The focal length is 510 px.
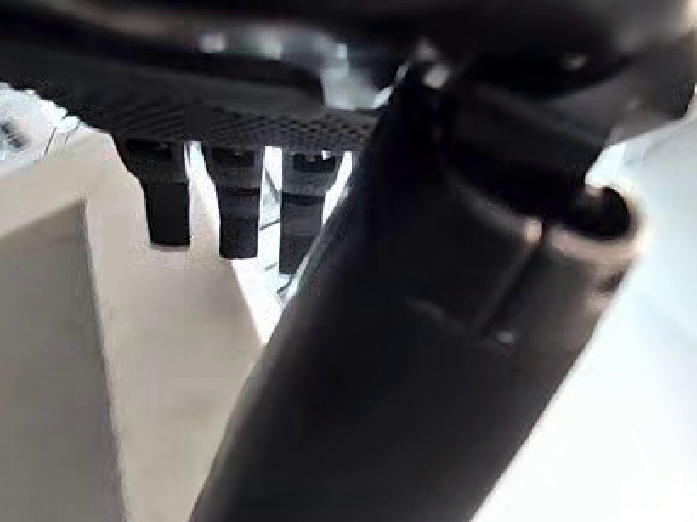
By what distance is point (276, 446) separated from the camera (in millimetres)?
65

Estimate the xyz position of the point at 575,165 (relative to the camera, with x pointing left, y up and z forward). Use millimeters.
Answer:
(-23, 10, 54)

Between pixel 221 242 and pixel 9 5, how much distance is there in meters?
0.113

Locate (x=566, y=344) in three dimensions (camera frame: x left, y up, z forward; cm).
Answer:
(-2.3, -0.9, 5.5)

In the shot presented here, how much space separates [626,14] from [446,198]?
0.87 inches

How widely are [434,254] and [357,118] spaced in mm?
22

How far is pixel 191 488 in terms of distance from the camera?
14.0 centimetres

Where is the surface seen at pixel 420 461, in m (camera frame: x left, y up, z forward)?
(-0.008, -0.023, 0.061)

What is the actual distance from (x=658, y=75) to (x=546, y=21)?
0.013 meters

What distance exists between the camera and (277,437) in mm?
65

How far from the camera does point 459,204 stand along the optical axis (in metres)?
0.051

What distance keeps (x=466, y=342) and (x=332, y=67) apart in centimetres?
3.1

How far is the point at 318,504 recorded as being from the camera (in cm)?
6.6

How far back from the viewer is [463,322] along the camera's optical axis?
0.178 ft

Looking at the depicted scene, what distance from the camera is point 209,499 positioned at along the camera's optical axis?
0.075m

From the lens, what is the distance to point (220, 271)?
188 millimetres

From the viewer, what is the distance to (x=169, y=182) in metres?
0.137

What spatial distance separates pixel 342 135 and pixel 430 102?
1.11 inches
